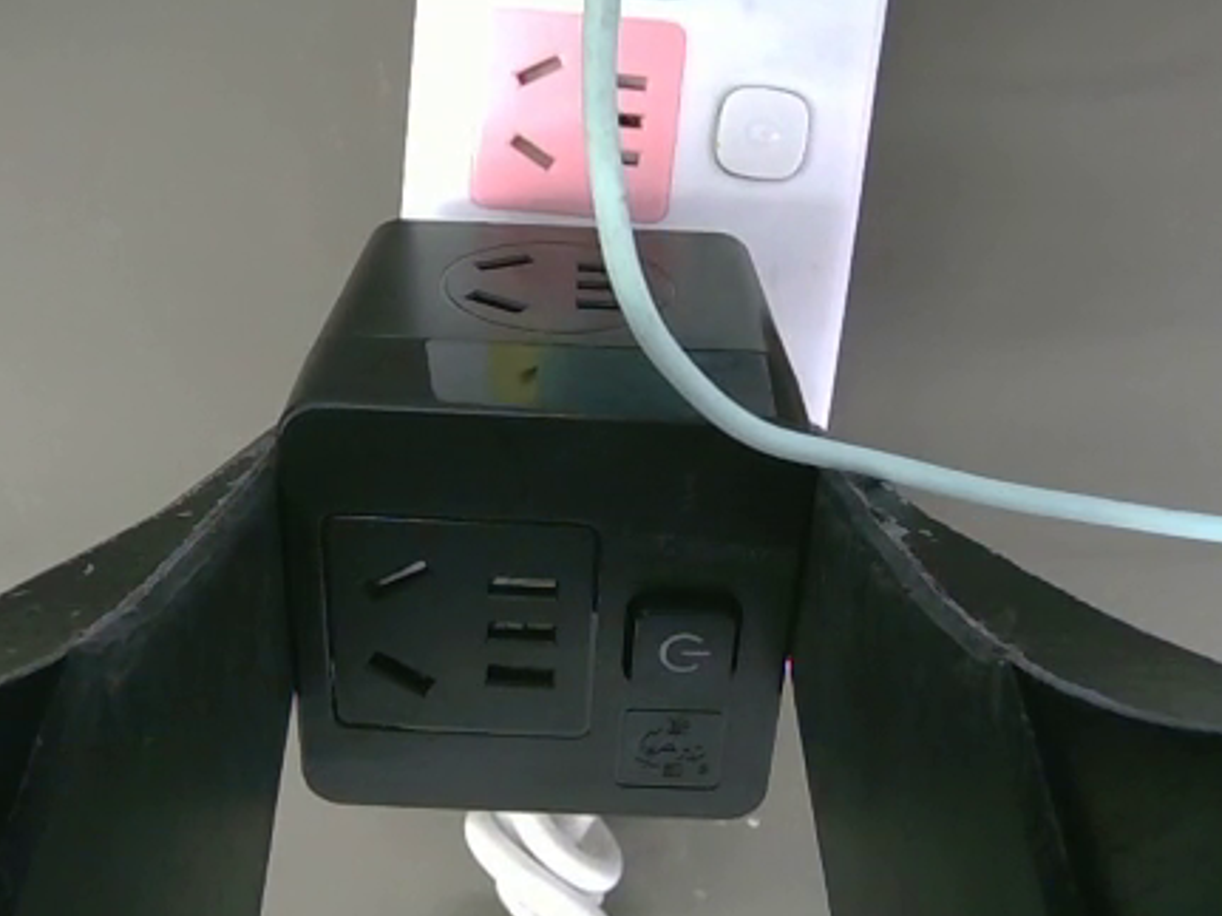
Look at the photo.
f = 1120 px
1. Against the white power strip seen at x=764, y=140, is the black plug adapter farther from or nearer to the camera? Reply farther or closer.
closer
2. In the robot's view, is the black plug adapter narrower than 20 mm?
Nope.
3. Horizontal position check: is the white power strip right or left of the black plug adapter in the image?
right
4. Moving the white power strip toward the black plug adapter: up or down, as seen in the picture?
down
